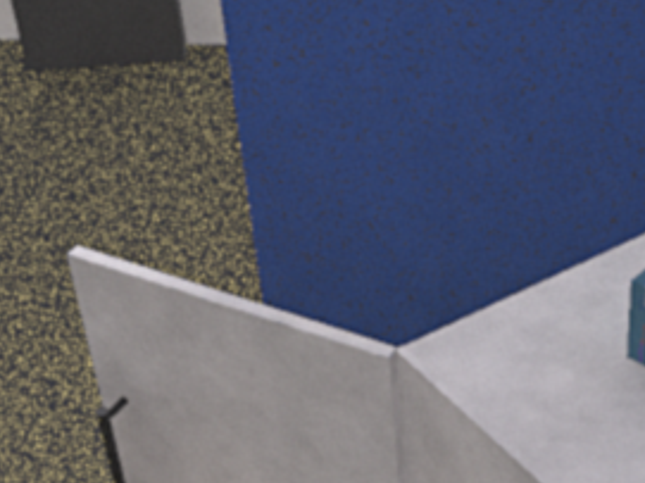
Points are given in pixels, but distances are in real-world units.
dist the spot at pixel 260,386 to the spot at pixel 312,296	0.62m.
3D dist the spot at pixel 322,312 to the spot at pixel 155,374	0.58m.
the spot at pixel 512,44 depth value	1.71m.
